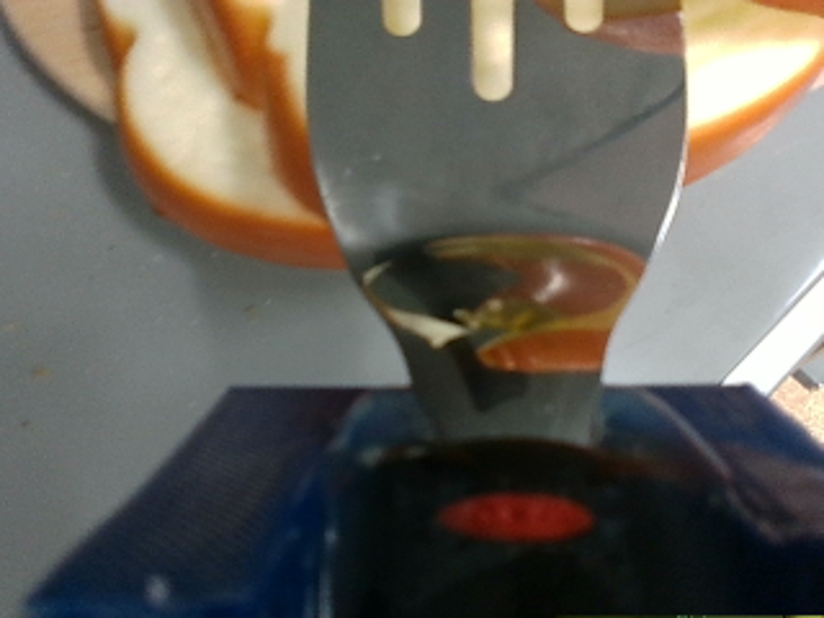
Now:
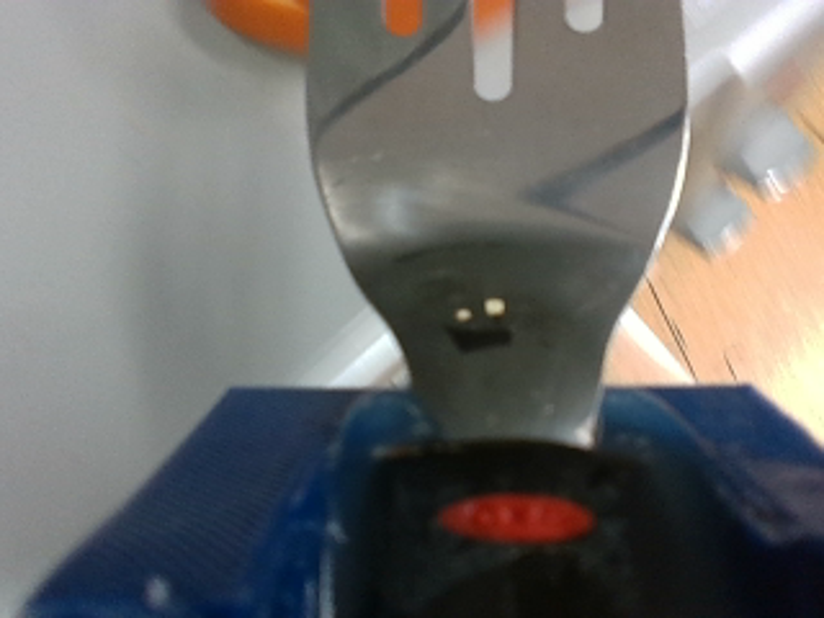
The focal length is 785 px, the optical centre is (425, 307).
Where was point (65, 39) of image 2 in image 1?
out of view
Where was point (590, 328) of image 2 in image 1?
moved
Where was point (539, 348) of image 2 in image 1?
moved
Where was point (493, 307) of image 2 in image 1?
moved
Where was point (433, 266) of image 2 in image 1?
moved
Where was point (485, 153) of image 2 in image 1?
moved
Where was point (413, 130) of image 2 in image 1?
moved
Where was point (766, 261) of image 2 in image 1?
out of view
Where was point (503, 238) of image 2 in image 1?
moved
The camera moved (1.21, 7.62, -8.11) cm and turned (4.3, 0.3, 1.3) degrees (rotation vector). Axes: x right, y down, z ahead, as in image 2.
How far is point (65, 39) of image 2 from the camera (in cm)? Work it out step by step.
Same point in image 1: out of view, so can't triangulate
Depth by eye ≈ 23.0 cm
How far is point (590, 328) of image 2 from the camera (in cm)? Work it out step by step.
Same point in image 1: it moved, so can't triangulate
Depth by eye ≈ 9.2 cm
